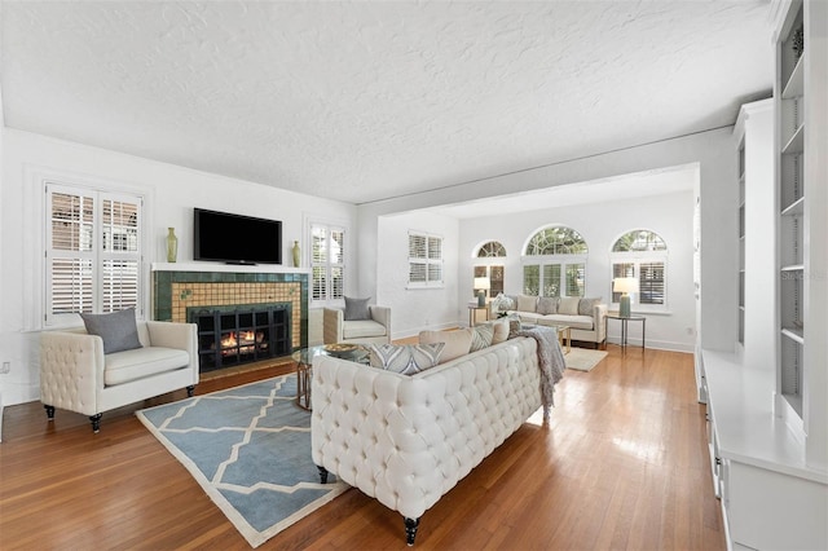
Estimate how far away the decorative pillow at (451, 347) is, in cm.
222.5
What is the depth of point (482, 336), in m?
2.463
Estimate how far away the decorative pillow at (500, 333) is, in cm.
266.2
